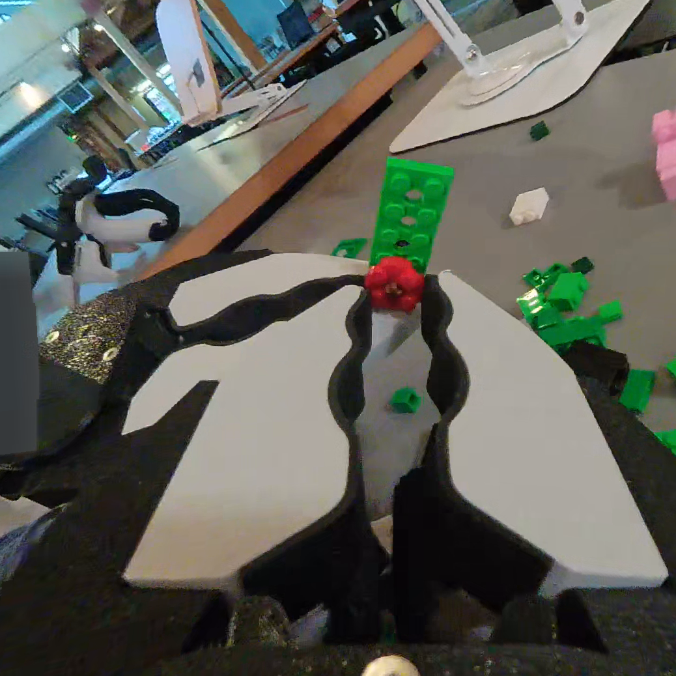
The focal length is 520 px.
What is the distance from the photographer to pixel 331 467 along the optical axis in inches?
3.09

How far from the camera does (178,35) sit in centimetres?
104.6

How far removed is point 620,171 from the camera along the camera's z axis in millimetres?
258

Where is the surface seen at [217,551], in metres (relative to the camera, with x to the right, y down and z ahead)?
(-0.014, 0.027, 0.069)

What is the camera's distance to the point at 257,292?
17.2cm

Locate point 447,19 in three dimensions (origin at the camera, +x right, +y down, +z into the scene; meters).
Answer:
(0.110, -0.313, 0.499)

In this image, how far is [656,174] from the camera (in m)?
0.237

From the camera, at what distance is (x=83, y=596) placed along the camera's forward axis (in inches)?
2.60

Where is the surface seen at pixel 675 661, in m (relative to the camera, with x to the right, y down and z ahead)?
(0.036, 0.034, 0.052)

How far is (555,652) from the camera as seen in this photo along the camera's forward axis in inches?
2.00

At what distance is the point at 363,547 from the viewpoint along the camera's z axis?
0.591 ft

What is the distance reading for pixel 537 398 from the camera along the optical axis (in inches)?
3.41
